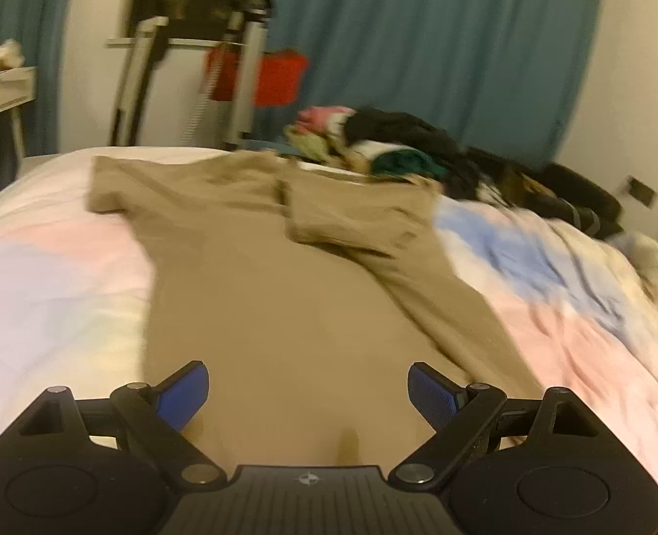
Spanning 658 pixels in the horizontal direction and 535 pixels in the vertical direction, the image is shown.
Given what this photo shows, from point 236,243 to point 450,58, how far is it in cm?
161.4

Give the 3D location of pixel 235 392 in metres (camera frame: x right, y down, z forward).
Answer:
(-0.063, 0.085, 0.235)

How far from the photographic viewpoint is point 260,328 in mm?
289

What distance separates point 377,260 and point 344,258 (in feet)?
0.116

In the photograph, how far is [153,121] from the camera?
1.462 meters

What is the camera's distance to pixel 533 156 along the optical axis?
6.082 ft

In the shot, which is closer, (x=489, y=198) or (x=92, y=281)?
(x=92, y=281)

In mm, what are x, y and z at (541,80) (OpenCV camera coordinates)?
(1184, -1027, 1583)

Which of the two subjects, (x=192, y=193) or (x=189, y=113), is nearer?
(x=192, y=193)

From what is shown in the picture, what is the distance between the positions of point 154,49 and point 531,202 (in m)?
1.383

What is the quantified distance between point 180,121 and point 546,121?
195.3 cm

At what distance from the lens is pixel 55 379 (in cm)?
18.8

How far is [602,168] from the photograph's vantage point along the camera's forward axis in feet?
4.998

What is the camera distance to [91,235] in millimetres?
325

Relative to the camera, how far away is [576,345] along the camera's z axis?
1.338 ft

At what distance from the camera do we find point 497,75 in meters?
1.544

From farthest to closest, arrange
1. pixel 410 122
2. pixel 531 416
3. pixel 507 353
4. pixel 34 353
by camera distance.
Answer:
pixel 410 122 → pixel 507 353 → pixel 34 353 → pixel 531 416

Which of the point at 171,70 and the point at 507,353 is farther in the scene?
the point at 171,70

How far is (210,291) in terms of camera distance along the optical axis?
30.6 cm

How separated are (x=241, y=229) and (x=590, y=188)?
1.862 meters

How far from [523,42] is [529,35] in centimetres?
5.9

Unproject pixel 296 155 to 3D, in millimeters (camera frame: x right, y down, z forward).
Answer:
(-117, -417, 1330)

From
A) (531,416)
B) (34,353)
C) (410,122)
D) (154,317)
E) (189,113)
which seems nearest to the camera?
(531,416)
